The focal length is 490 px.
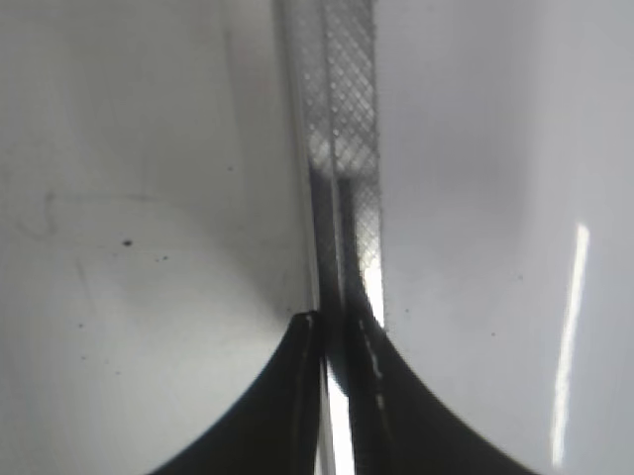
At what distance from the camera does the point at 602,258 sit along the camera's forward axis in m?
0.12

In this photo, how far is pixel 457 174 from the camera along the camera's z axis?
4.28 inches

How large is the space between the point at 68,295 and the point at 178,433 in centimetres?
4.7

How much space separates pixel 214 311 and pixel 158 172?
35 millimetres

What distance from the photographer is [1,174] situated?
0.10 meters

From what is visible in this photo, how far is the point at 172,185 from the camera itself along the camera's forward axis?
10.4cm

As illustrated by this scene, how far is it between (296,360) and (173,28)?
6.8 centimetres

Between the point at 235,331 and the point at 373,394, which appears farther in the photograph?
the point at 235,331

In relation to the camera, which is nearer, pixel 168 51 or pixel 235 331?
pixel 168 51

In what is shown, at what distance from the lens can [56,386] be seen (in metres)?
0.12

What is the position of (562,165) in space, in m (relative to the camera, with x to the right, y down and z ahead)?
(0.056, -0.013, 0.112)

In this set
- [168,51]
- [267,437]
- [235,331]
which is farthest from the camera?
[235,331]

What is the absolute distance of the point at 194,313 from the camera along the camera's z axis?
0.377 ft

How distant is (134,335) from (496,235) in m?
0.09

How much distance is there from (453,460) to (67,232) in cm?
8.9

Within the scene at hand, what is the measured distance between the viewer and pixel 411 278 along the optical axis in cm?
11.6

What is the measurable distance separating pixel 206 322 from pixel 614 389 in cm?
11.4

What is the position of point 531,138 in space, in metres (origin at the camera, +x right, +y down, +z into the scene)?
(0.047, -0.018, 0.108)

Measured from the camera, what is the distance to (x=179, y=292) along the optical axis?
0.371 feet

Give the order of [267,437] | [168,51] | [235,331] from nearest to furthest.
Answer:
[267,437], [168,51], [235,331]

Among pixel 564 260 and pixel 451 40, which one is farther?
pixel 564 260

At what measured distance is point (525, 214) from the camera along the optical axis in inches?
4.51

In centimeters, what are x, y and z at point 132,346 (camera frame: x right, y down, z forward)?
(-4.4, 3.0, 11.7)
